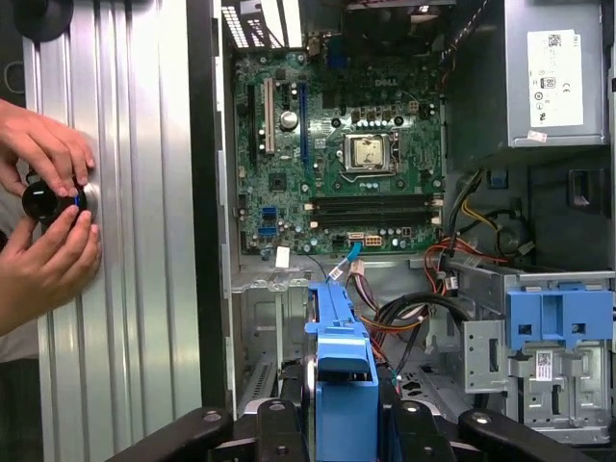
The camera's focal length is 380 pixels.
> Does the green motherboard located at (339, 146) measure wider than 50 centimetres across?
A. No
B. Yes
A
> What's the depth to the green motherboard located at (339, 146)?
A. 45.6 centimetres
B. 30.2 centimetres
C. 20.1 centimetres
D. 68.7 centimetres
A
